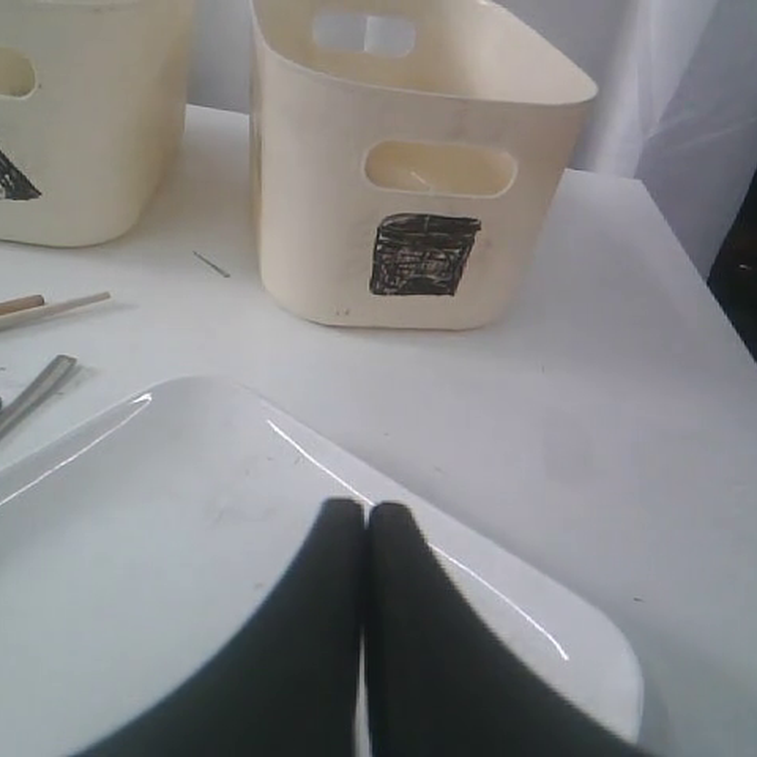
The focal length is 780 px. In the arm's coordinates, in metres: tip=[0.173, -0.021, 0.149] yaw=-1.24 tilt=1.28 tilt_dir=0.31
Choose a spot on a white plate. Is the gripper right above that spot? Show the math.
White plate: at (38, 607)
Spot straight below the gripper: below the picture
Error right in the picture ~ -0.095 m
Error up in the picture ~ 0.083 m
Picture right, in the arm's axes = (cos(yaw), sin(yaw)) = (cos(-1.24), sin(-1.24)) = (0.325, -0.946)
Picture up, in the arm's axes = (-sin(yaw), cos(yaw)) = (0.946, 0.325)
Move = error right * picture right + error up * picture up = -0.095 * (0.325, -0.946) + 0.083 * (0.946, 0.325) = (0.048, 0.117) m
New position = tip + move = (0.173, -0.021) + (0.048, 0.117) = (0.221, 0.096) m
Length of the move = sqrt(0.048**2 + 0.117**2) = 0.126 m
Lined up (within 0.02 m)? 0.126 >= 0.02, so no
